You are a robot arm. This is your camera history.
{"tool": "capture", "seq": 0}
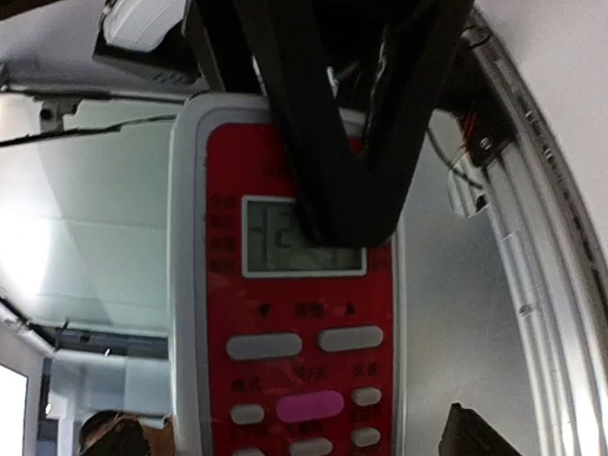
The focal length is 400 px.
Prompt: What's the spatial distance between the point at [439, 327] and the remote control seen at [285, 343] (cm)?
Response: 48.9

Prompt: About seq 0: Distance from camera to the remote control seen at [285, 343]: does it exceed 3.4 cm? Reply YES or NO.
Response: YES

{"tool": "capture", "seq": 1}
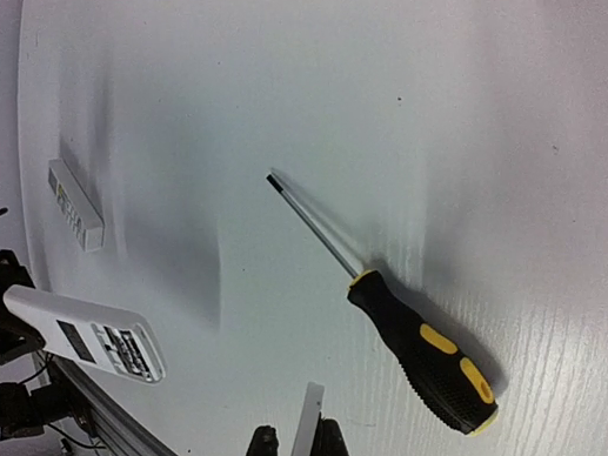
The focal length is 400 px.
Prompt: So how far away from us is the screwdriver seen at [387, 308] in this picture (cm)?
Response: 16.5

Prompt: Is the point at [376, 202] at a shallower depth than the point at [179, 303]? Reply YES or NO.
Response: YES

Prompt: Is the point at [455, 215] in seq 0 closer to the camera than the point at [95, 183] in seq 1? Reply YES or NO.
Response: NO

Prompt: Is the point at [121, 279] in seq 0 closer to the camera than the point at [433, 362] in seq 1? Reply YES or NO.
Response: NO

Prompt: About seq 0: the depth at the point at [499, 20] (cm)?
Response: 44.0

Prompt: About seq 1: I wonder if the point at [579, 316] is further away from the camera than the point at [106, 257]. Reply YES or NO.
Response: NO

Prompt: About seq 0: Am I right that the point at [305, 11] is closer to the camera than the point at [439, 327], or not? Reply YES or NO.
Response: YES

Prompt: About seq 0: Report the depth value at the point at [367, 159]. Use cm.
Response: 9.0

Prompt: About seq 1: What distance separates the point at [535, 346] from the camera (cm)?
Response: 13.7

